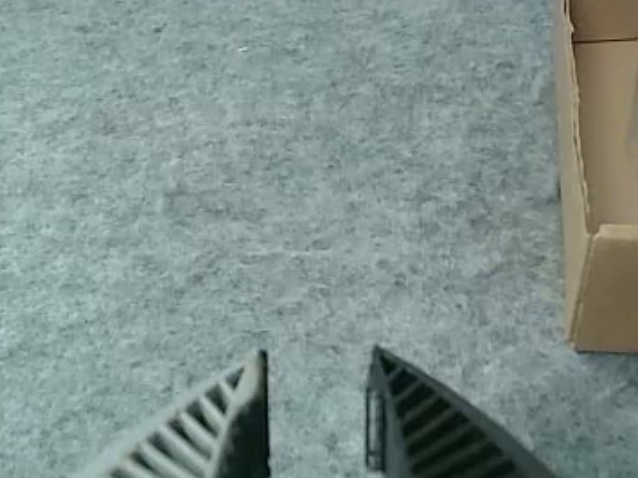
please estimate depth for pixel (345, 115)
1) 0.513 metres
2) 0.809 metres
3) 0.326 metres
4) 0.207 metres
3)
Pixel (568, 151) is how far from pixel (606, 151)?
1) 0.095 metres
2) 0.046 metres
2)
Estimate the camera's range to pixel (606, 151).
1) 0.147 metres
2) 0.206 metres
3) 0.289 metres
3)
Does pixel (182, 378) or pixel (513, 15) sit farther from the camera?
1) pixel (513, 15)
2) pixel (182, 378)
1)
